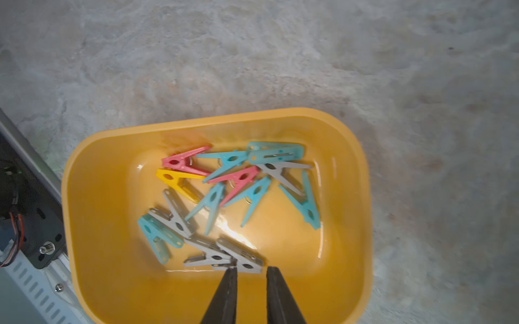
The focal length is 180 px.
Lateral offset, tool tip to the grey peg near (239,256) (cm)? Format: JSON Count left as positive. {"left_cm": 1.6}
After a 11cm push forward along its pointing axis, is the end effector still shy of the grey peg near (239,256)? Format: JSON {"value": false}
